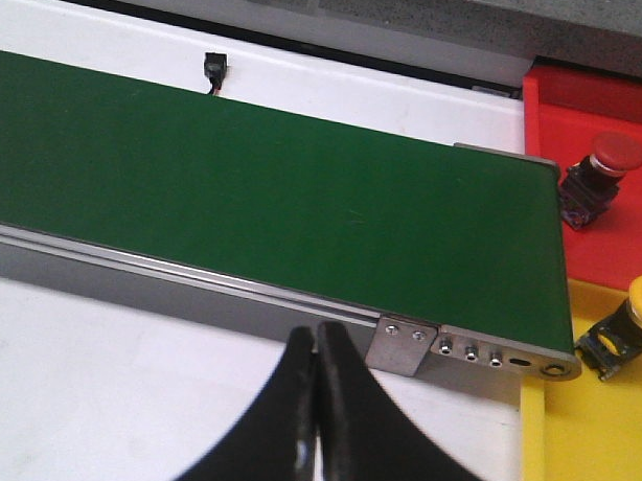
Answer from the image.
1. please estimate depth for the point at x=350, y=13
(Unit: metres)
About 0.490 m.
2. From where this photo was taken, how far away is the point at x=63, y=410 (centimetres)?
About 31.3 cm.
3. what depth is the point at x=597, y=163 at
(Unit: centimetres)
About 38.7 cm.
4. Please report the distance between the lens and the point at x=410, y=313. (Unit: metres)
About 0.296 m.
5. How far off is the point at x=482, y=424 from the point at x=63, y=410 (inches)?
About 10.1 in.
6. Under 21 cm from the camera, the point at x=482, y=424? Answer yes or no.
No.
